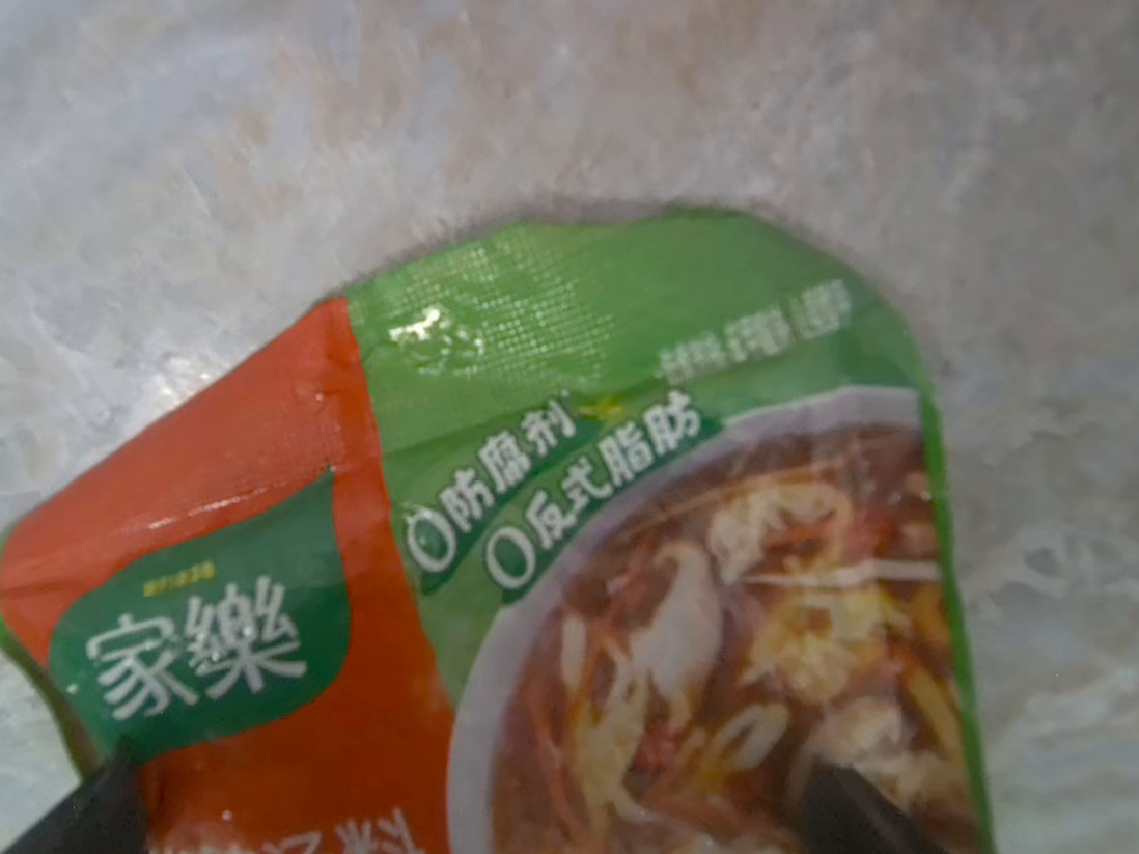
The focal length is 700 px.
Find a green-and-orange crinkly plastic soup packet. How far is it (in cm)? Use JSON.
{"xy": [478, 605], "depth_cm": 8.6}
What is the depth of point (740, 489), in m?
0.086
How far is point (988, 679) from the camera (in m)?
0.097
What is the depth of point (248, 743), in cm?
8.8
